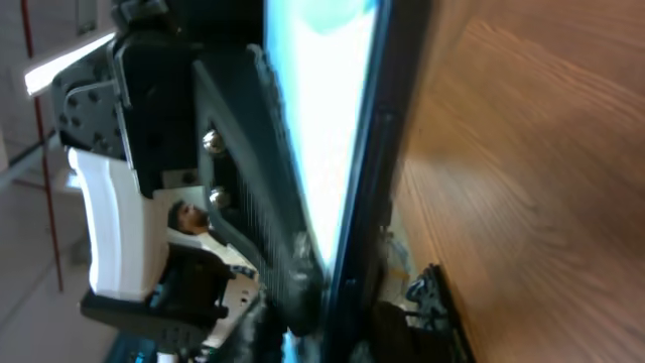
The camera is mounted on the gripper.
Point [518, 299] is it farther from camera than the phone near [372, 151]? Yes.
Judging from the image, how far is point [450, 185] from the phone near [372, 151]? About 63.0 cm.
Point [297, 291] or point [529, 312]: which one is farther away from the camera? Point [529, 312].
Identify the one closer to the camera: point [450, 185] or point [536, 98]. Point [536, 98].
camera to point [244, 124] distance pls About 7.9 cm.
